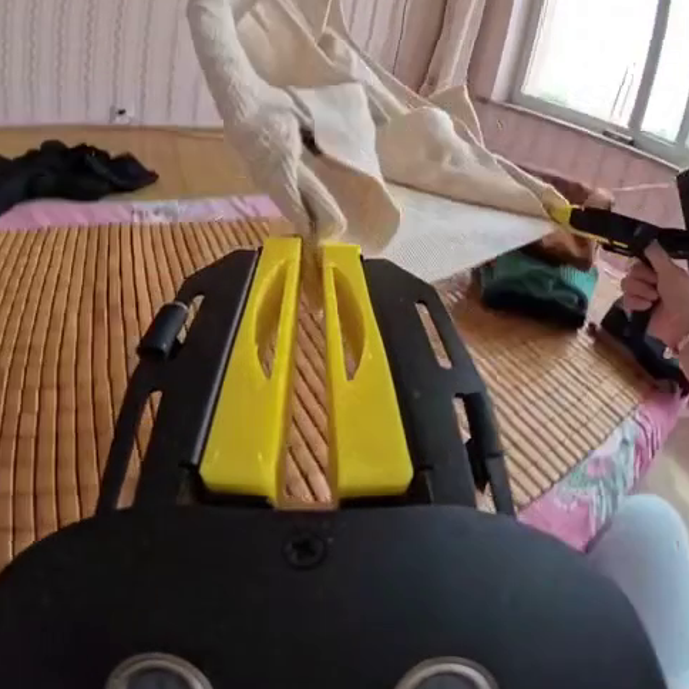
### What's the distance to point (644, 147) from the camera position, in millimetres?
It's 1629 millimetres away.

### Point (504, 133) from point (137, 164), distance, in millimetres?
approx 2203 millimetres

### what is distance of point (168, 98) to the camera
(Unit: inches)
Around 68.1 inches.

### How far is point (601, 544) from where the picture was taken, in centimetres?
Roughly 56.6 centimetres.

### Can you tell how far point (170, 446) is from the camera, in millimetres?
Point (170, 446) sits about 69 millimetres away.

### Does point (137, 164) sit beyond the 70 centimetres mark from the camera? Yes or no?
yes

